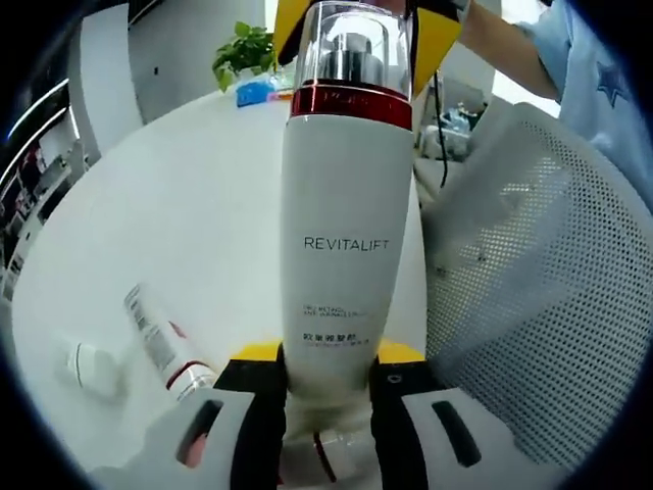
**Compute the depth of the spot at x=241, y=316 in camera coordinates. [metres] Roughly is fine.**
0.13 m.

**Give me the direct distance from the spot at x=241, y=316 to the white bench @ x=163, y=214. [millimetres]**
176 mm.

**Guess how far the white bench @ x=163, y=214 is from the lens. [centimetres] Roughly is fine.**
20 cm.

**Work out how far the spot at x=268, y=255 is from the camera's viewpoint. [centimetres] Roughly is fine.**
17 cm.

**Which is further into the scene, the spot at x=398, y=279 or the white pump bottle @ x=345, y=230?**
The spot at x=398, y=279.

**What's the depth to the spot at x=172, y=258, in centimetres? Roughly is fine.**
16 cm.

